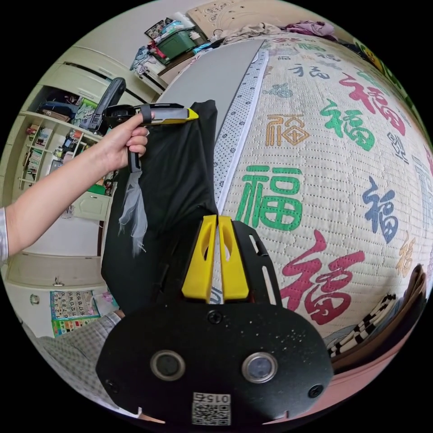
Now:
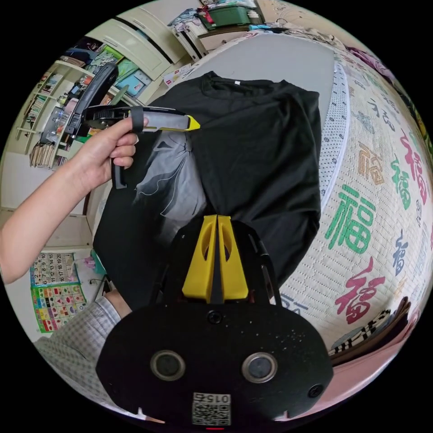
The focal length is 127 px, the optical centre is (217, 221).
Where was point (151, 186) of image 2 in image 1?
[126, 219]
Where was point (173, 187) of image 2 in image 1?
[135, 217]
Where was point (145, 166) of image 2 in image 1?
[122, 205]
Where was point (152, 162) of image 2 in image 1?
[125, 201]
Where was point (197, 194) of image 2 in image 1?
[146, 217]
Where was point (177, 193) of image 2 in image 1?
[137, 220]
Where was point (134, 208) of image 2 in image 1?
[120, 237]
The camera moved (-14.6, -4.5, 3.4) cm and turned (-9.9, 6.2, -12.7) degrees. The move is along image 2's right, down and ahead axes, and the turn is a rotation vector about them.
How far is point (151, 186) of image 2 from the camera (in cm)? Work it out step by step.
Same point in image 1: (126, 219)
Lens distortion: too large to triangulate
Depth by eye ≈ 24.2 cm
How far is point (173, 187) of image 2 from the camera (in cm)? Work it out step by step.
Same point in image 1: (135, 217)
Lens distortion: too large to triangulate
Depth by eye ≈ 22.0 cm
